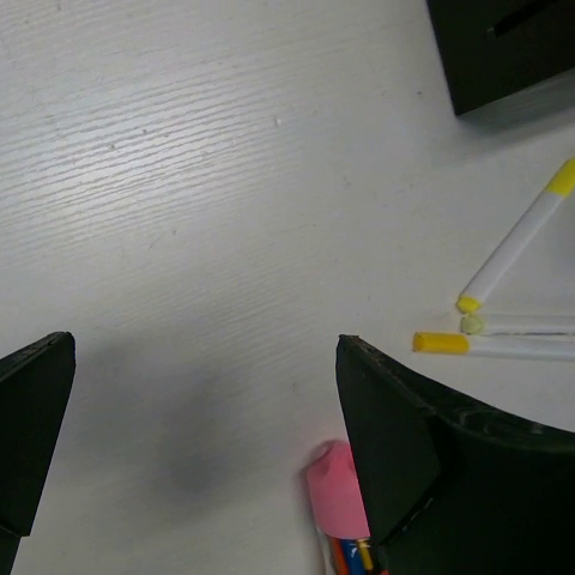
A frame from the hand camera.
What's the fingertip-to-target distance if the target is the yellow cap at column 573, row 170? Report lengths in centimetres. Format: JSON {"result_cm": 28.5}
